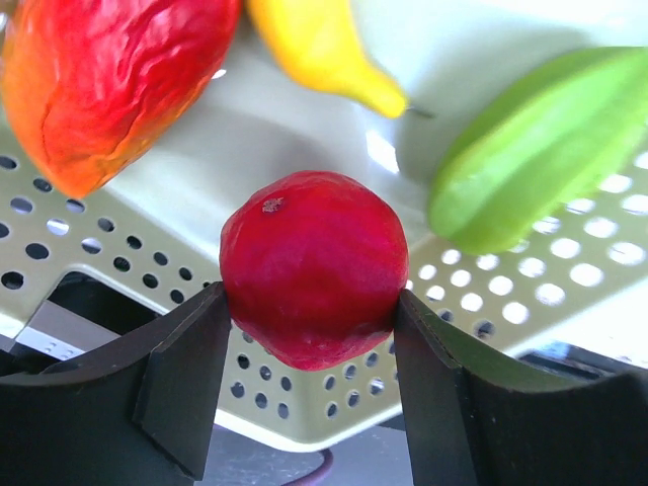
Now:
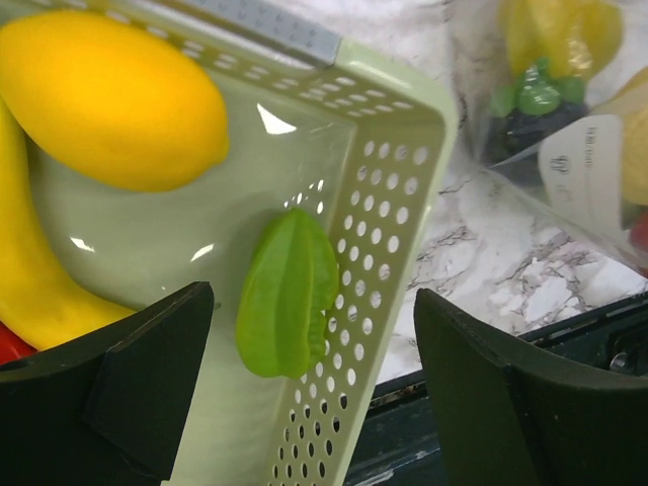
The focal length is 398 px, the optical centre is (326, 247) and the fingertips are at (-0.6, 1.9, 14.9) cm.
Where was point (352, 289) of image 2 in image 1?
[618, 200]
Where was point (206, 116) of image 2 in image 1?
out of view
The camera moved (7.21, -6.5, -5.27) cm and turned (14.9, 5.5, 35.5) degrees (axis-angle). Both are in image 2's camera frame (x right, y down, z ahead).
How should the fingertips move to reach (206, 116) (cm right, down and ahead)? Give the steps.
Same point in image 1: out of view, so can't triangulate
Estimated depth: about 15.7 cm
Right of the camera = (x - centre x) * depth / focal length = (206 - 326) * 15.7 / 398 = -4.7 cm
Down from the camera = (y - centre y) * depth / focal length = (116 - 247) * 15.7 / 398 = -5.2 cm
From the fingertips = (right, down, depth) - fingertips = (-4.7, -5.2, 15.7) - (-0.6, 1.9, 14.9) = (-4.1, -7.1, 0.8) cm
Between the fingers? no
